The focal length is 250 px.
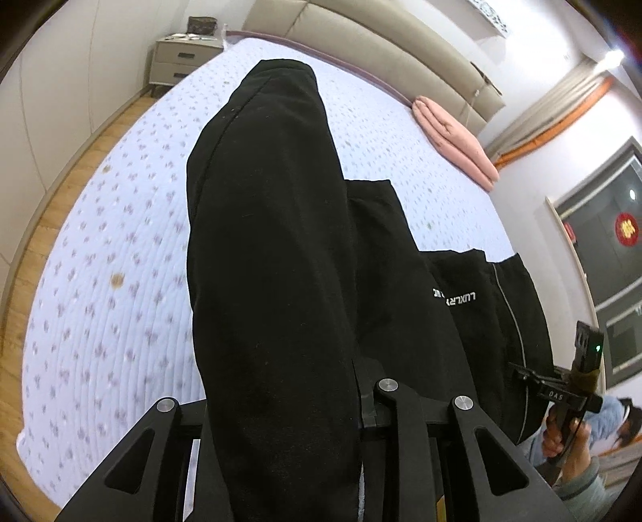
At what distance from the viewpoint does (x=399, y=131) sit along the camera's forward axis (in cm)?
91.7

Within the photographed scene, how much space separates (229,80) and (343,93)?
0.530 meters

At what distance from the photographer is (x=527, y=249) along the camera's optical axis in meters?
1.408

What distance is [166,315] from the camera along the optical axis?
0.821ft

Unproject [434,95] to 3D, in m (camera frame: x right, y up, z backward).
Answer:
(0.759, 1.149, -1.152)

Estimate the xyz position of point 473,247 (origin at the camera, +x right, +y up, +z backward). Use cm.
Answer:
(52.9, 9.1, -71.3)

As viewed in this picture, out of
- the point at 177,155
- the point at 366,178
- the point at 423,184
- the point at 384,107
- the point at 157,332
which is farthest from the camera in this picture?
the point at 384,107

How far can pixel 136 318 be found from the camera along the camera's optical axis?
231 millimetres

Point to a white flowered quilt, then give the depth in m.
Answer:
(120,241), 0.254 m

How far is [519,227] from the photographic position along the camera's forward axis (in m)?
1.491

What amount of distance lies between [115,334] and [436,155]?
4.286 feet

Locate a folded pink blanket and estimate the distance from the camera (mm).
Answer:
(458, 141), 970 mm

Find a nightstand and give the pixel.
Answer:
(181, 60)

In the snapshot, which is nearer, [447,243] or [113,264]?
[113,264]

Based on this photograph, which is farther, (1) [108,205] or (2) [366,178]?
(2) [366,178]

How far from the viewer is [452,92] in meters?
1.126

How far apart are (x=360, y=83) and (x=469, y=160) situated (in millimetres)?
733

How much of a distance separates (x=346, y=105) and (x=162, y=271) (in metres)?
0.893

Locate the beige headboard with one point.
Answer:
[381,52]

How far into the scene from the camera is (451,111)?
1.235m

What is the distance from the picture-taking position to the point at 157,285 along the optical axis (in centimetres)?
25.9
